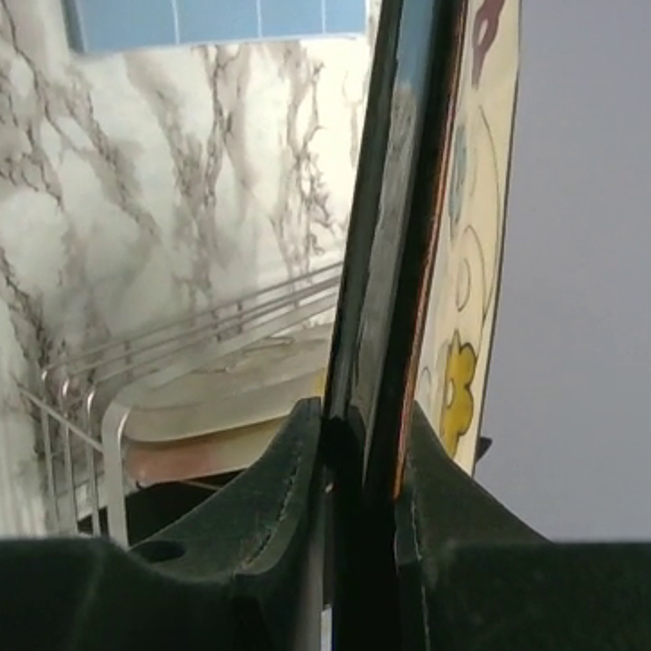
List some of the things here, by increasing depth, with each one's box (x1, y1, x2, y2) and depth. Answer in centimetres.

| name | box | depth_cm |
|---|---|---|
| white plate | [126, 418, 285, 486] | 37.8 |
| white plate | [124, 325, 332, 445] | 38.3 |
| white wire dish rack | [23, 262, 341, 545] | 47.0 |

